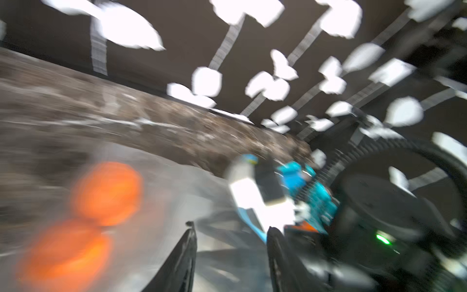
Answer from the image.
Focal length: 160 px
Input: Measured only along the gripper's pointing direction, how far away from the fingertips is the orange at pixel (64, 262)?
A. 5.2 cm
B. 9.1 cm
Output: A
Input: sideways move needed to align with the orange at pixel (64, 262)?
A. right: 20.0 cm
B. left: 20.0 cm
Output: B
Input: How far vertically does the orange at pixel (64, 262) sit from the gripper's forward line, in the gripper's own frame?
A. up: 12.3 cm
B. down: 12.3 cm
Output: B
